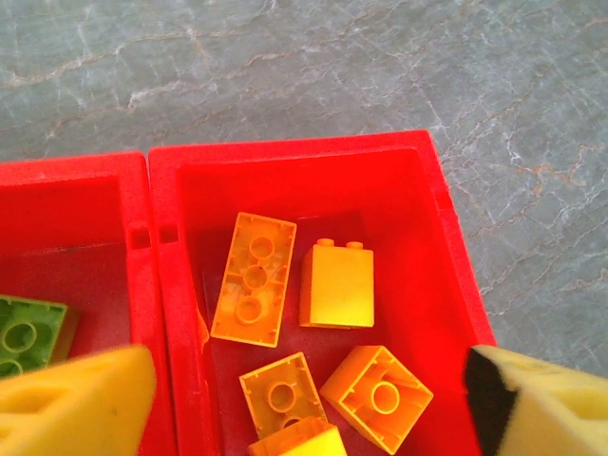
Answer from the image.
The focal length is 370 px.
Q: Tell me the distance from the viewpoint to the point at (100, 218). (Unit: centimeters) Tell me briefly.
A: The z-distance from the camera to the point at (100, 218) is 16.4 cm.
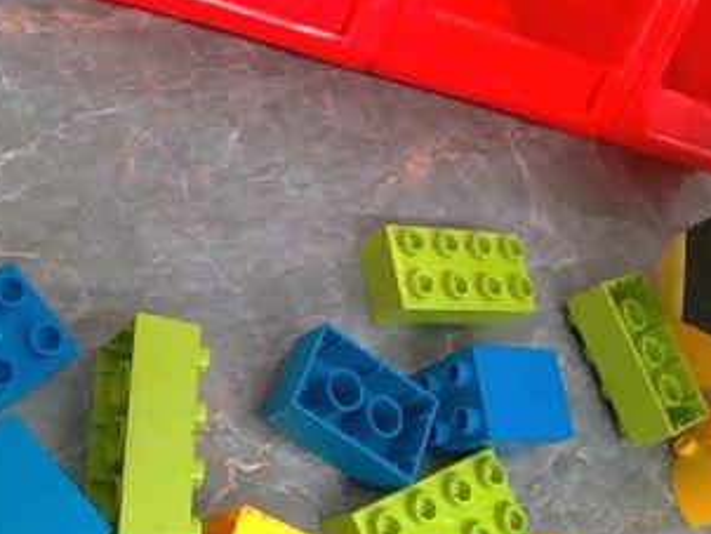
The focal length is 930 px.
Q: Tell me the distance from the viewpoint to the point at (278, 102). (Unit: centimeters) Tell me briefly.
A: The z-distance from the camera to the point at (278, 102) is 34.8 cm.
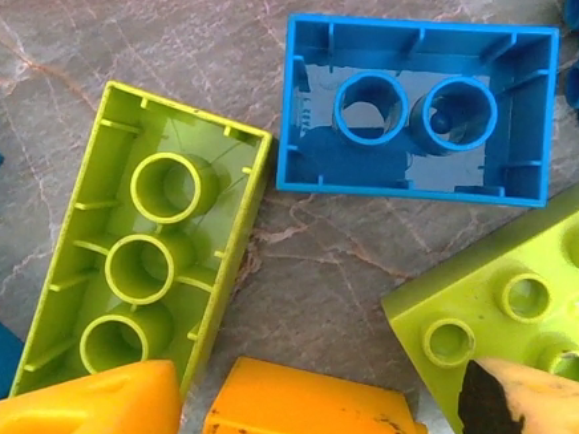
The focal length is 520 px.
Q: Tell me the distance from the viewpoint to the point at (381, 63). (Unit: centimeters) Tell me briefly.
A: The z-distance from the camera to the point at (381, 63) is 10.9 cm.
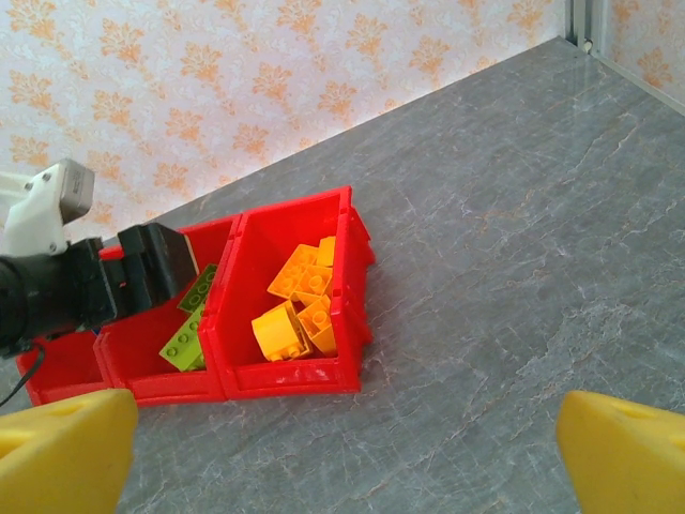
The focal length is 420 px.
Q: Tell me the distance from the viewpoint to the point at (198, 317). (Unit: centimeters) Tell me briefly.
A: The z-distance from the camera to the point at (198, 317) is 42.2 cm.
